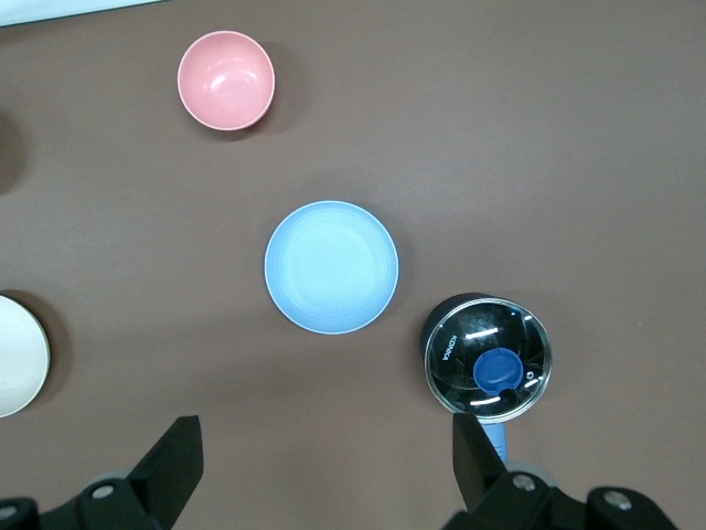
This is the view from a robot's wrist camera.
Camera distance of the blue plate seen at x=331, y=265? 65 cm
Give the depth of the point at x=279, y=84 relative to the camera. 63 cm
In this picture, how far from the camera is the point at x=546, y=72? 62 cm
Give me the direct distance from the point at x=209, y=262 to the blue plate seen at x=331, y=265. 19 cm
Report the depth value at the point at x=209, y=262. 66 cm
